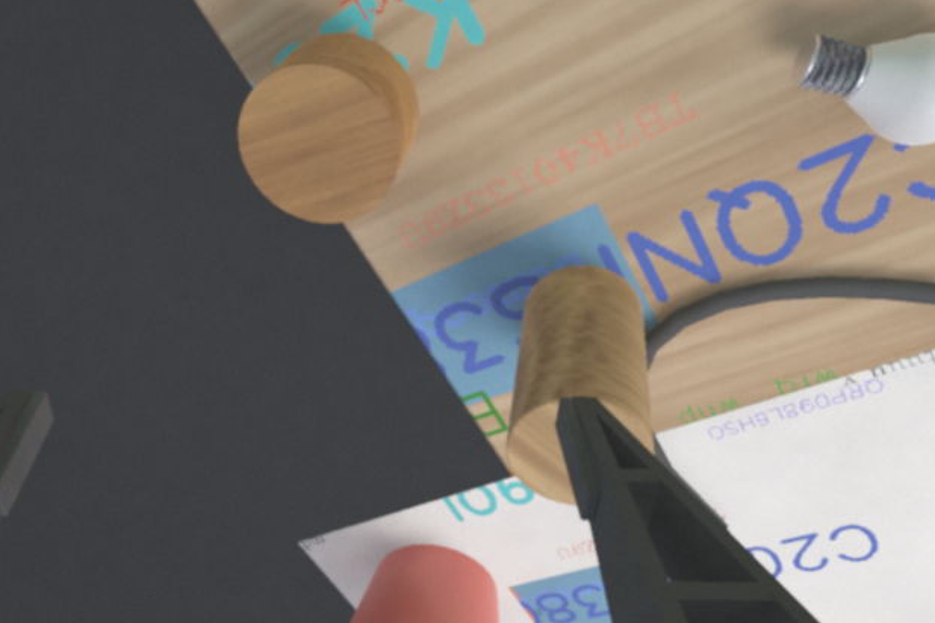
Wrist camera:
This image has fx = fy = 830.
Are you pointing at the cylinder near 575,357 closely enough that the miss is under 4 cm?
Nope.

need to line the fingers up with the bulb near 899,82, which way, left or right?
Right.

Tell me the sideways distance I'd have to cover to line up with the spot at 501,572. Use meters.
Right: 0.067 m.

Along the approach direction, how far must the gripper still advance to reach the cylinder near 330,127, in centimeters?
About 11.6 cm.

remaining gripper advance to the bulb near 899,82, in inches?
About 3.7 in.

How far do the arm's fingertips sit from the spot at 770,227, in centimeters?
About 18.2 cm.

